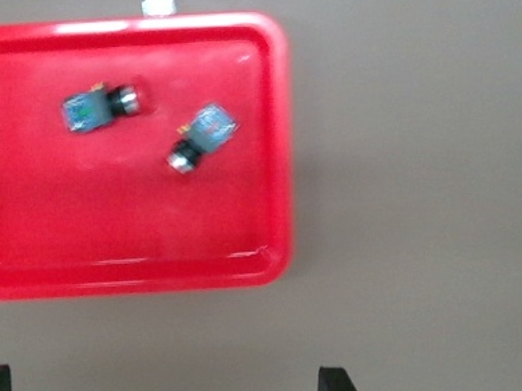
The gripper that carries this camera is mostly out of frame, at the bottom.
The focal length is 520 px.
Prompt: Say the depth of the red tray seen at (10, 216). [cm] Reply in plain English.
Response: I'd estimate 52.6 centimeters.

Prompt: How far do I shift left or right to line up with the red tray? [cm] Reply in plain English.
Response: Something like 18.3 centimeters left.

